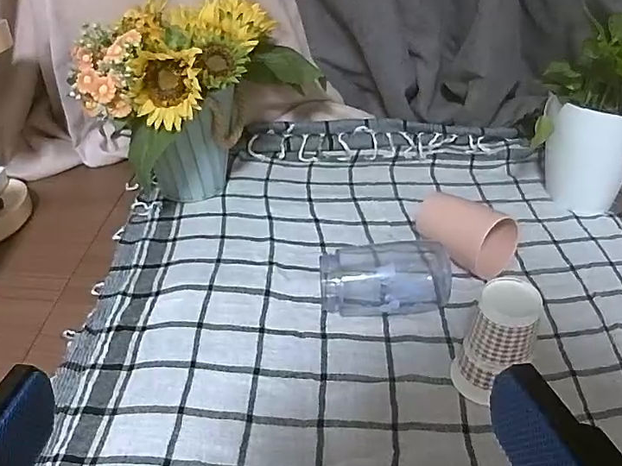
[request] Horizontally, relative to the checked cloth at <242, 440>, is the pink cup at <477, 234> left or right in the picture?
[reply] right
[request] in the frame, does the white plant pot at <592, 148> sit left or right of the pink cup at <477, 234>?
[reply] right
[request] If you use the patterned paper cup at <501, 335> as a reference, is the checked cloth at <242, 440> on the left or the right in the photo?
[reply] left
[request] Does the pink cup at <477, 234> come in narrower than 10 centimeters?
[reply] yep
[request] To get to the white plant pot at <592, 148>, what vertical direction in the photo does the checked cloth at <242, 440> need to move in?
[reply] up
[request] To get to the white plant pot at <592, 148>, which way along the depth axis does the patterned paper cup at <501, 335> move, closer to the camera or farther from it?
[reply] farther
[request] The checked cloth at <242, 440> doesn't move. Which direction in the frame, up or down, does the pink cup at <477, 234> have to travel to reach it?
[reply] down
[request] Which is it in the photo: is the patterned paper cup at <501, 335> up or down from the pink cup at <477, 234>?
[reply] down
